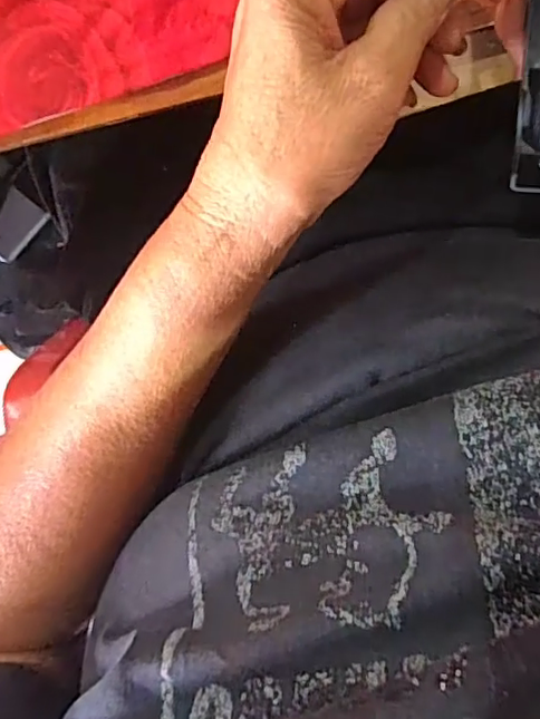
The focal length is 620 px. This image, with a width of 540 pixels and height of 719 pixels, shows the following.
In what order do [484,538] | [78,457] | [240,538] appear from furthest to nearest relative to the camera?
[78,457] → [240,538] → [484,538]

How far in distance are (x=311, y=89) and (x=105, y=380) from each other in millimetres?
130

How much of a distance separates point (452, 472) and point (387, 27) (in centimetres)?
15.4

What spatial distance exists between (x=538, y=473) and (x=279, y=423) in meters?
0.11

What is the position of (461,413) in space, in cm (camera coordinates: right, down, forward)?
(6.7, 1.7, 21.5)

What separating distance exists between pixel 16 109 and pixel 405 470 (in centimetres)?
25.0

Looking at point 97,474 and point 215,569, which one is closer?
point 215,569

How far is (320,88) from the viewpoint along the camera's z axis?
189mm

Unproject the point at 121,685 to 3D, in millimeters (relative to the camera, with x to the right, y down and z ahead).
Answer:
(-41, 91, 207)

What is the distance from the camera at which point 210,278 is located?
21.7 cm

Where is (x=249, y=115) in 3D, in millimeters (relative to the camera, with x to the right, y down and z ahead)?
(-7, -81, 197)

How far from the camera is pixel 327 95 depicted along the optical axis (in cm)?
19.0

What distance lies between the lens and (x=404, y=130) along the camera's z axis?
36.5cm

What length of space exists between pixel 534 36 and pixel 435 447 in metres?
0.17

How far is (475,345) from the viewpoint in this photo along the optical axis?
24.2 cm

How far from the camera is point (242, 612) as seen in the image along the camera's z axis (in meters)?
0.22

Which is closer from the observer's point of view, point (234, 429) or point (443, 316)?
point (443, 316)

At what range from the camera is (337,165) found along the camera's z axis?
0.20 metres

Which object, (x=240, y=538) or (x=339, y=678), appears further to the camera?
(x=240, y=538)

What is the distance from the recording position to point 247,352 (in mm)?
283

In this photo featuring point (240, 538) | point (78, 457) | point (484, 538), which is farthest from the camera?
point (78, 457)

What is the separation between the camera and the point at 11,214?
658 millimetres

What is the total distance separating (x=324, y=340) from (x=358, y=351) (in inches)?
0.65
